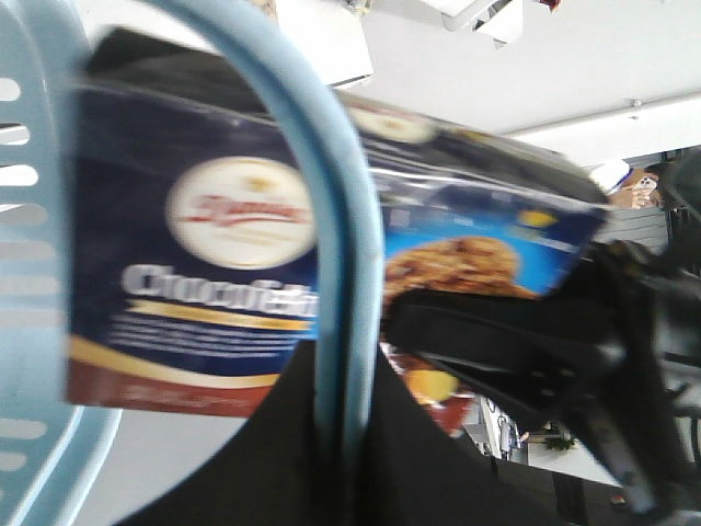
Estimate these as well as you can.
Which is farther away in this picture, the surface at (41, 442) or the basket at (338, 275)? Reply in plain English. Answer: From the camera's viewpoint, the farther of the surface at (41, 442) and the basket at (338, 275) is the surface at (41, 442).
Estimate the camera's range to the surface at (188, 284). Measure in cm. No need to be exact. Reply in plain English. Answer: The surface at (188, 284) sits 15 centimeters from the camera.
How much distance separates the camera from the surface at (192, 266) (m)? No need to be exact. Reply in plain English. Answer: The distance between the lens and the surface at (192, 266) is 0.14 meters.
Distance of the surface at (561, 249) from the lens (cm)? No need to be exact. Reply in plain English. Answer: The camera is separated from the surface at (561, 249) by 20 centimeters.
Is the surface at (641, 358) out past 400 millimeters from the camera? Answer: Nope
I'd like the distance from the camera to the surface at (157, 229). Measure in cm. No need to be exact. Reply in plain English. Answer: Along the camera's viewing axis, the surface at (157, 229) is 14 centimeters out.
